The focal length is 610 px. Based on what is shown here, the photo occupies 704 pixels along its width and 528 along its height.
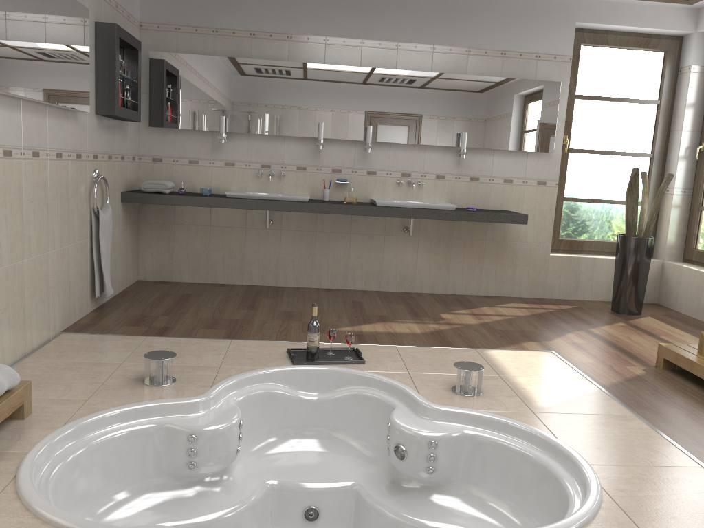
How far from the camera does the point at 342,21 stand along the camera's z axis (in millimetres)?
5063

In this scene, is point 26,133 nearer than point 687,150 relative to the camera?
Yes

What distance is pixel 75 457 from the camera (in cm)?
229

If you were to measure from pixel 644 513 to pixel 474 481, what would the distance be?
0.82 m

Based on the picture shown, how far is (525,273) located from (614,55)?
2.10 m

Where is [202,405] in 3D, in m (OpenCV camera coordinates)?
(-0.66, 0.63, 2.70)

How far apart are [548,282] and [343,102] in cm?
244

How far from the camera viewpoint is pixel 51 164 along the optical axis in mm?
3375

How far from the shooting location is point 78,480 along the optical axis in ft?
7.59

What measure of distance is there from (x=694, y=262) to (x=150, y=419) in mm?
4874

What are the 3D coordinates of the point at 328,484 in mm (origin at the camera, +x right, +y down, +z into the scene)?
(-111, 1030, 2849)

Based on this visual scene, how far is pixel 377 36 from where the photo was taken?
510 cm

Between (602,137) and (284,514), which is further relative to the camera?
(602,137)

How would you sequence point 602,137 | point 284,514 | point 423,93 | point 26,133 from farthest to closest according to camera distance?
point 602,137
point 423,93
point 26,133
point 284,514

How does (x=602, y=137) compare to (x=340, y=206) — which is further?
(x=602, y=137)

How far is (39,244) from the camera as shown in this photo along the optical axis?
327 centimetres

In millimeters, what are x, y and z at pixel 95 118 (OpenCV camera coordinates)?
(-1698, -964, 4041)

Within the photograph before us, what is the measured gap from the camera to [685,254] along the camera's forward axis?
554 cm

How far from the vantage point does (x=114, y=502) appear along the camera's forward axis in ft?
8.14

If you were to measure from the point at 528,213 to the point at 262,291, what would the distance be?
7.99 ft

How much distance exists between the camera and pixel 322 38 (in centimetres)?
507

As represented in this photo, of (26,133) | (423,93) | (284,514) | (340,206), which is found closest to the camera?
(284,514)

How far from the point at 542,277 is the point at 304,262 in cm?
215
